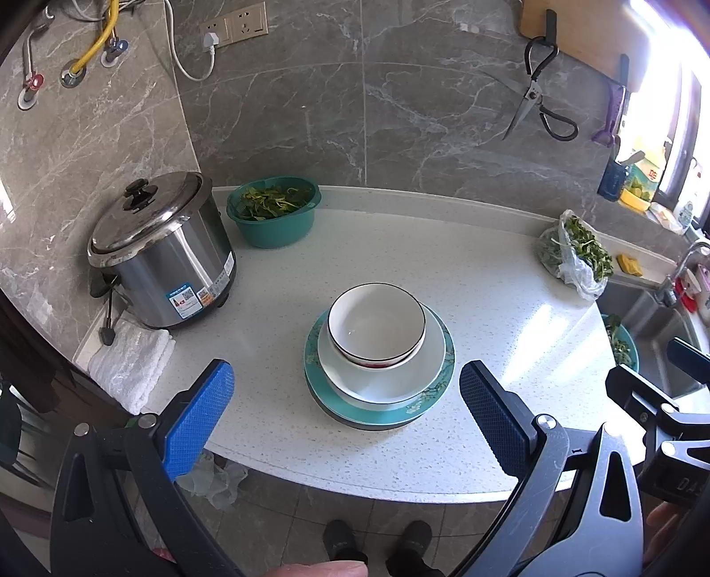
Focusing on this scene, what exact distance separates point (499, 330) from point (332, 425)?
315mm

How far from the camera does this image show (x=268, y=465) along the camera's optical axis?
291 millimetres

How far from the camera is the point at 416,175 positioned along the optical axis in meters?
0.519

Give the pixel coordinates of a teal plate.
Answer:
[448, 363]

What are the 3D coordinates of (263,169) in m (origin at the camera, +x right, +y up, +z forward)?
(-0.184, 0.261, 0.542)

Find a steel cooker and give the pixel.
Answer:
(164, 253)

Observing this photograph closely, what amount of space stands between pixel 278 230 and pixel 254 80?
1.010 feet

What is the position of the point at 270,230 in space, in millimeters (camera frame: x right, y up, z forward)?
(-147, 111, 502)

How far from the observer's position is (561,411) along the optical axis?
30.5 centimetres

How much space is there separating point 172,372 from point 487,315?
0.550 metres

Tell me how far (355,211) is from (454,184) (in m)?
0.235

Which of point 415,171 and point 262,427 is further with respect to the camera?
point 415,171

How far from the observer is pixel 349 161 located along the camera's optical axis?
0.514 m

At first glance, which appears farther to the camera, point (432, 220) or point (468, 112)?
point (432, 220)

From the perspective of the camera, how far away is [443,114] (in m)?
0.410

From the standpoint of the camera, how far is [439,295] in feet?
1.559

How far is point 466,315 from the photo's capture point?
17.50 inches

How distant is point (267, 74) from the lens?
0.378m

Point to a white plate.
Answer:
(400,377)
